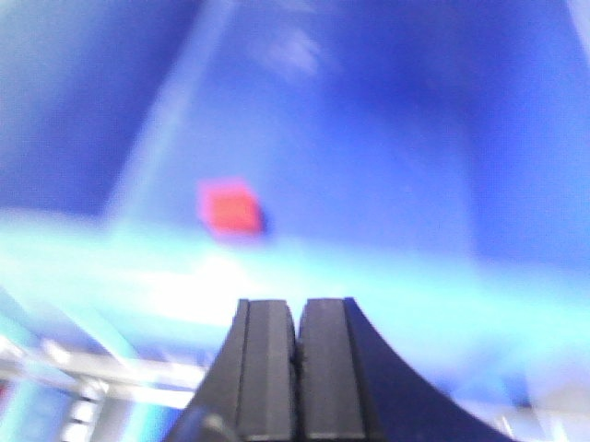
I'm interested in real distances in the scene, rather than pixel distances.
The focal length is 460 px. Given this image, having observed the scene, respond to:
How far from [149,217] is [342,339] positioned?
1.023 ft

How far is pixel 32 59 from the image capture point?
1.005 ft

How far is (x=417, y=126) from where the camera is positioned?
43.3 centimetres

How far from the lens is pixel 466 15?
46.8cm

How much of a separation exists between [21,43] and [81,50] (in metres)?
0.080

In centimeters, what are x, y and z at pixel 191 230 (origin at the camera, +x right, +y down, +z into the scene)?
(-8.5, 2.1, 37.0)

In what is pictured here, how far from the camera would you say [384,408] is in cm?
7.0

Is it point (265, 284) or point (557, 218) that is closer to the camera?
point (265, 284)

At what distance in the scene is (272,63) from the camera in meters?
0.487

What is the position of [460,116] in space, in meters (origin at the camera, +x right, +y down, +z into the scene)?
(0.156, -0.084, 0.433)

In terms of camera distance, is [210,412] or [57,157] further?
[57,157]

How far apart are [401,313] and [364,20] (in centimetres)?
41.4

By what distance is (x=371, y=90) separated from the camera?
461 mm

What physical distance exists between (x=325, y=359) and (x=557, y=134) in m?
0.226

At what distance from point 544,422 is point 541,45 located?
0.231 m

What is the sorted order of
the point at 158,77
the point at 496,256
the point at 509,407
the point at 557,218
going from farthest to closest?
the point at 158,77 → the point at 496,256 → the point at 509,407 → the point at 557,218

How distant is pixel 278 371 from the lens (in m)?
0.084

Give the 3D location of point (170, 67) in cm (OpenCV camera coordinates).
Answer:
(-13.1, -14.3, 47.7)

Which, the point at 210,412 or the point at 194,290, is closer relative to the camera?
the point at 210,412

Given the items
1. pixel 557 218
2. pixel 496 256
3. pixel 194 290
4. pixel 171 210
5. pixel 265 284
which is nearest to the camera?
pixel 265 284

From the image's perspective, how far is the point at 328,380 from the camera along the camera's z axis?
0.269ft

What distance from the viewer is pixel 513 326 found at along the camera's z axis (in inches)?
7.69

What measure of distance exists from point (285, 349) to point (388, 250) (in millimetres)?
282
